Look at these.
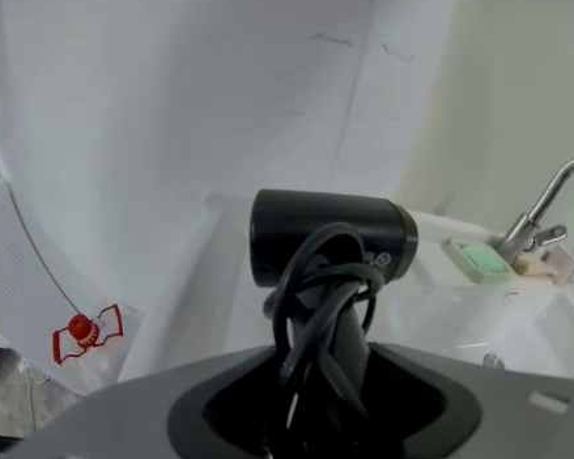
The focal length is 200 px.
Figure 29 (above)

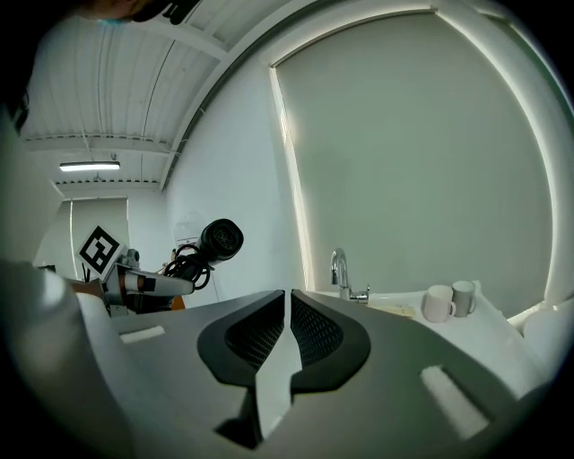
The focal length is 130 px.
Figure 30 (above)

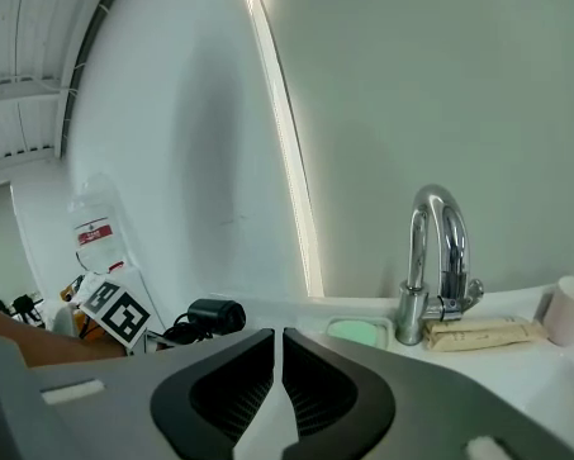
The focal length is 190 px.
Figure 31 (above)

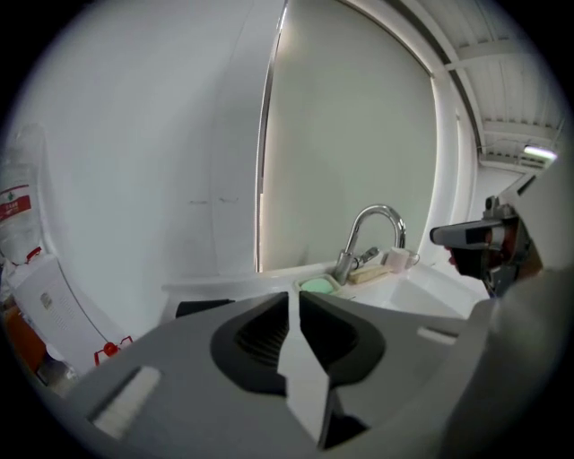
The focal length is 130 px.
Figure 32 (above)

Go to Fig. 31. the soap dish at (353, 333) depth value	29 centimetres
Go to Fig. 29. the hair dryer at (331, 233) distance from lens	10 centimetres
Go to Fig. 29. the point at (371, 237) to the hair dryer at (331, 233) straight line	3 centimetres
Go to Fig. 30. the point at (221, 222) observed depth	21 centimetres
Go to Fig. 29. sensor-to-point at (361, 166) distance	24 centimetres
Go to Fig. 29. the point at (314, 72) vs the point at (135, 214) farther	the point at (135, 214)
